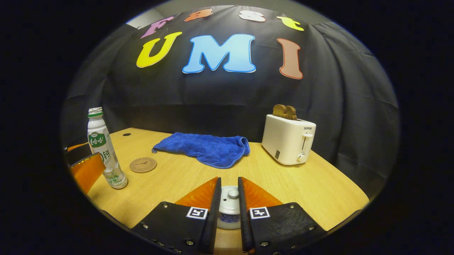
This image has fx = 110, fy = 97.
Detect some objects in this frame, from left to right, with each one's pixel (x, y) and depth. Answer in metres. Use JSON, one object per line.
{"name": "round wooden coaster", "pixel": [144, 164], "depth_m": 0.246}
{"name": "blue towel", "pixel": [216, 152], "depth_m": 0.363}
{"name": "white round device", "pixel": [226, 188], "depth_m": 0.121}
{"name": "colorful letter cutout", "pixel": [237, 46], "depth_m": 0.417}
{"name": "white toaster", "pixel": [289, 142], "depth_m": 0.292}

